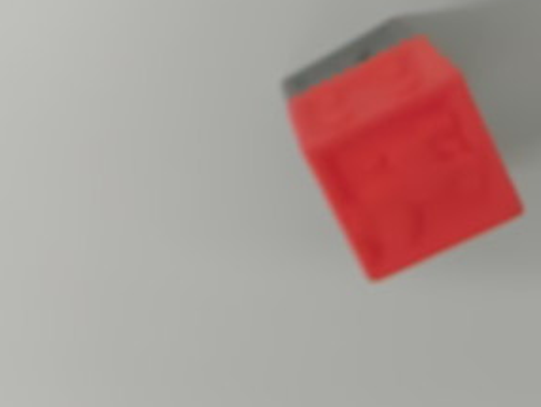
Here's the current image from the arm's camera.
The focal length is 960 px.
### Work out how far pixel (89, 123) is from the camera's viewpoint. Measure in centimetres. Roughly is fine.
40

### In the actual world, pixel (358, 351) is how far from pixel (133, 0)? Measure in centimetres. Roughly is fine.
19

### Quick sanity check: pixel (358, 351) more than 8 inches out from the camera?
yes

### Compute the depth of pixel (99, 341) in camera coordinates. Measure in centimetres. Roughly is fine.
44

